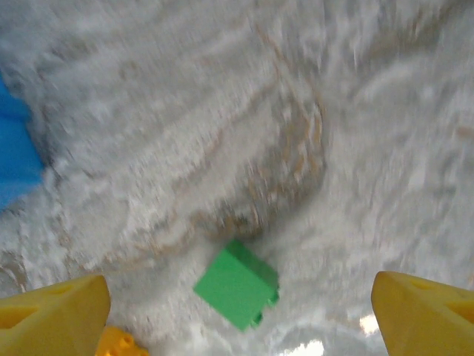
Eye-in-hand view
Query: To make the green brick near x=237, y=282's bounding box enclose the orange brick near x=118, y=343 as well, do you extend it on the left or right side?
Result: Left
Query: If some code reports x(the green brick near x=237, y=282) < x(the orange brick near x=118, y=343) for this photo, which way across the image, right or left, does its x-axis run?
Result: Left
